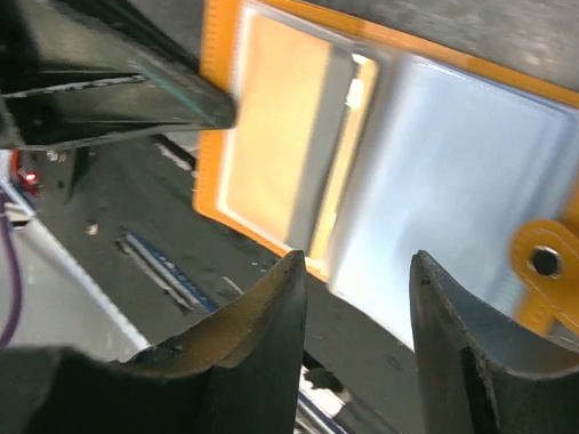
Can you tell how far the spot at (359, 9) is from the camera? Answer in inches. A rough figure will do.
7 inches
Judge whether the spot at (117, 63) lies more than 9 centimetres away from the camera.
yes
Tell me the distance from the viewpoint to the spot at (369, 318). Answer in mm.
200 millimetres
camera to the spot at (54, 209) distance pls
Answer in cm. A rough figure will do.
37 centimetres
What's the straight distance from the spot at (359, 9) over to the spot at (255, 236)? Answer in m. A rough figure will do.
0.10 metres
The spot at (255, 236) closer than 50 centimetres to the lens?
yes
